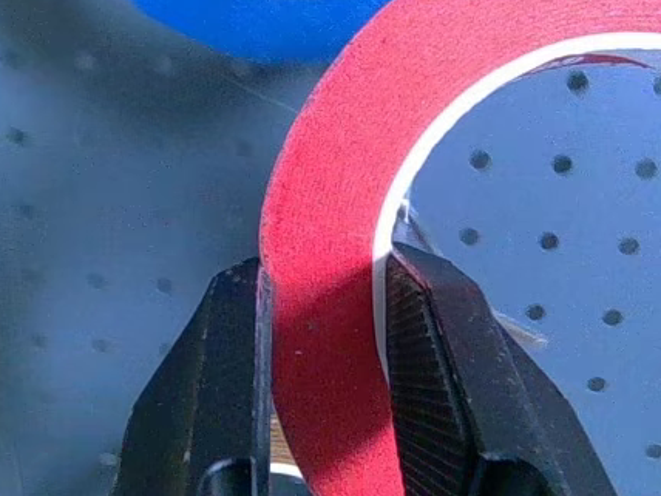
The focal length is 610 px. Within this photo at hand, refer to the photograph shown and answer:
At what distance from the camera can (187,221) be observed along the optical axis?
196mm

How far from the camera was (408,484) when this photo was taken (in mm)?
83

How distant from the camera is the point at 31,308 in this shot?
0.687ft

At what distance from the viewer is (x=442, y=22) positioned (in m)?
0.092

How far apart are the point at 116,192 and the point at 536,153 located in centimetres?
13.4

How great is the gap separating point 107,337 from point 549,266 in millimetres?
154

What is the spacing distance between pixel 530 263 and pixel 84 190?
0.490 feet

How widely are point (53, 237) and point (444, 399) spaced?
17.0cm

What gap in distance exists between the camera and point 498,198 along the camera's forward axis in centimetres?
19.9

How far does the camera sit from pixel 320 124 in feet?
0.303

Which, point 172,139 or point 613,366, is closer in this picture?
point 172,139

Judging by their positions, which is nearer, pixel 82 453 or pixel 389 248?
pixel 389 248

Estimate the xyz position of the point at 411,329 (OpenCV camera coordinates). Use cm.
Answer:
(1.1, 1.1, 8.3)

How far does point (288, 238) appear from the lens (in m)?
0.093

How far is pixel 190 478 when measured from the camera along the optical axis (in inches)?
2.25

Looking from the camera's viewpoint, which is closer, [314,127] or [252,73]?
[314,127]

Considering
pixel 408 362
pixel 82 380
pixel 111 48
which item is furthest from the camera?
pixel 82 380

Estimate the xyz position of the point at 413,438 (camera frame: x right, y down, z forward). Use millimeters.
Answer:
(11, 25, 81)

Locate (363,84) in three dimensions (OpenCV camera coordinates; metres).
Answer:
(0.005, -0.025, 0.092)

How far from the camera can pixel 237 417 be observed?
6.3cm

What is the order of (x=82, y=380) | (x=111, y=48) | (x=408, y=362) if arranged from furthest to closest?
(x=82, y=380) > (x=111, y=48) > (x=408, y=362)

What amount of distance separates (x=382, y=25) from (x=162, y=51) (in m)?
0.104

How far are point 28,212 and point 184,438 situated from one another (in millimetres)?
163
